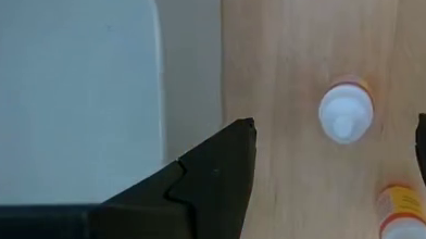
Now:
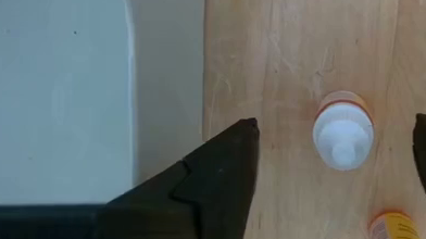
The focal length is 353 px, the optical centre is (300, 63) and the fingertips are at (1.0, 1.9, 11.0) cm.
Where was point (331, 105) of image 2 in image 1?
[335, 88]
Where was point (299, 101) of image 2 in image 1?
[309, 85]
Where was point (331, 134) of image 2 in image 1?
[333, 110]
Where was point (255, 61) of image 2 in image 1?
[269, 48]
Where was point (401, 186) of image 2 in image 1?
[403, 158]
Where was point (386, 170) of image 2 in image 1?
[390, 145]
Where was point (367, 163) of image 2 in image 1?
[369, 137]
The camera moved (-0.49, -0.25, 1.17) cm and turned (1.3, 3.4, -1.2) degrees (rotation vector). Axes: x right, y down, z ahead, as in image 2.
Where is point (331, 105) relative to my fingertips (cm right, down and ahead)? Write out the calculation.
Same point in image 1: (335, 88)
Lens distortion: small
Corrected for the turn = (335, 88) rotated by (-1.3, -3.4, 1.2) degrees = (313, 96)
Disparity in x = 313 − 331 = -18 px
Pixels from centre = 313 − 300 = 13 px
Depth = (focal length × move right − pixels from centre × move ahead) / disparity = (353 × (-0.49) − 13 × 1.17) / (-18) = (-172.97 − 15.21) / (-18) = -188.18 / (-18) = 10.5 cm
Right of the camera = (x − centre x) × depth / focal length = (331 − 300) × 10.5 / 353 = 0.9 cm
Down from the camera = (y − centre y) × depth / focal length = (105 − 63) × 10.5 / 353 = 1.2 cm
Offset = (right, down, depth) − fingertips = (0.9, 1.2, 10.5) − (1.0, 1.9, 11.0) = (-0.1, -0.7, -0.5) cm
Between the fingers? yes
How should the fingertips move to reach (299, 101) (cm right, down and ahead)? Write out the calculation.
Same point in image 1: (309, 85)
Lens distortion: small, but the point shifts too little to triangulate reliably
Depth by eye ≈ 13.2 cm
Right of the camera = (x − centre x) × depth / focal length = (299 − 300) × 13.2 / 353 = 0.0 cm
Down from the camera = (y − centre y) × depth / focal length = (101 − 63) × 13.2 / 353 = 1.4 cm
Offset = (right, down, depth) − fingertips = (0.0, 1.4, 13.2) − (1.0, 1.9, 11.0) = (-1.0, -0.5, 2.2) cm
Between the fingers? no
